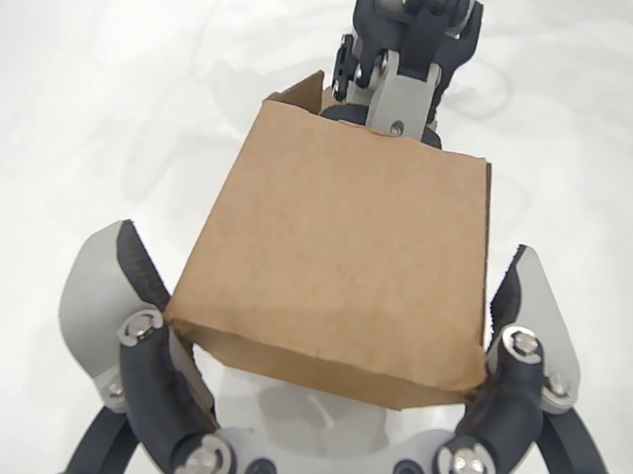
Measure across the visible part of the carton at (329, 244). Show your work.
Actual size ~ 8.0 cm
Edge pixels: (219, 192), (483, 319)
Size in the image = sqrt((483 - 219)**2 + (319 - 192)**2) = 293 px
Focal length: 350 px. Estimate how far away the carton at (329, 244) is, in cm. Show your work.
Distance = focal length * actual size / size in the image = 350 * 8.0 / 293 = 9.6 cm
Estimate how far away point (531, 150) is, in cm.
23.7
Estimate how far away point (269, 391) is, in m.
0.15
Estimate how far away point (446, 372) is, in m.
0.08
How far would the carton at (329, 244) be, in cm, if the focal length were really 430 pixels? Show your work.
Distance = focal length * actual size / size in the image = 430 * 8.0 / 293 = 11.7 cm
